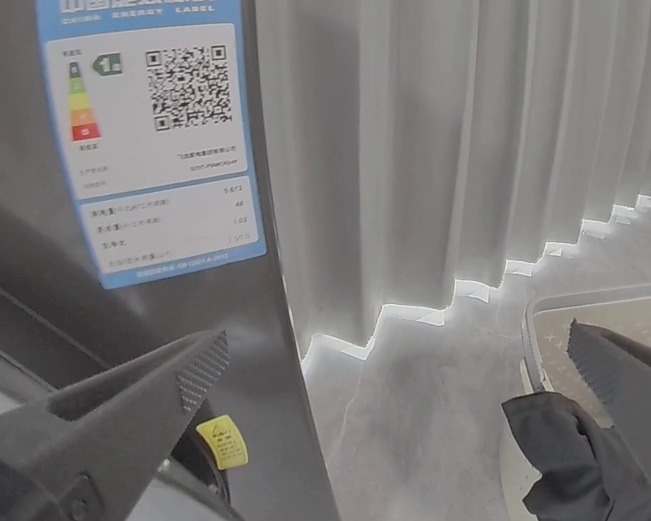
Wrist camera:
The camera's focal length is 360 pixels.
Q: Tell me the distance from the viewpoint to the clothes @ (x=571, y=465).
A: About 28.6 cm.
Q: How do the spot at pixel (x=588, y=177) and the spot at pixel (x=501, y=434) compare, which is closer to the camera?
A: The spot at pixel (x=501, y=434).
Q: does the camera sit more than 30 cm from the spot at pixel (x=230, y=165)
Return a boolean.
A: False
Q: Please estimate how far the clothes @ (x=571, y=465) lies from the spot at pixel (x=501, y=434).
A: About 38.3 cm.
Q: Quick one: how much further out is the spot at pixel (x=304, y=446) than the spot at pixel (x=85, y=21)?
A: About 15.3 cm.
Q: If you stretched a string from the spot at pixel (x=304, y=446) straight to the spot at pixel (x=85, y=21), how long would it be?
A: About 25.2 cm.
